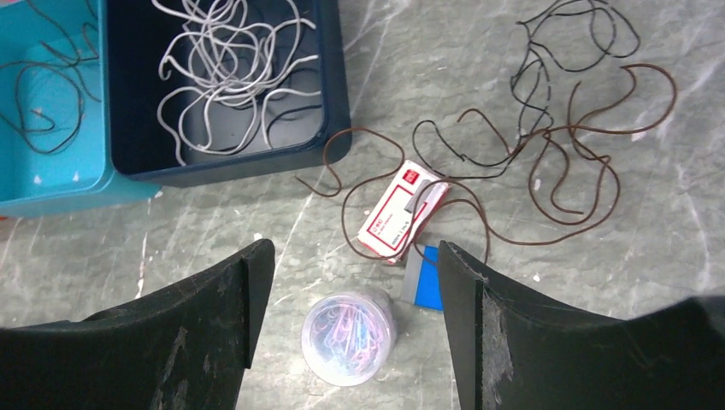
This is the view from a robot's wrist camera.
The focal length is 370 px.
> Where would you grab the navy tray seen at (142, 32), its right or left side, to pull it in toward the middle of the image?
right
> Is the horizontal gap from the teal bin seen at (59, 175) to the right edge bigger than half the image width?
yes
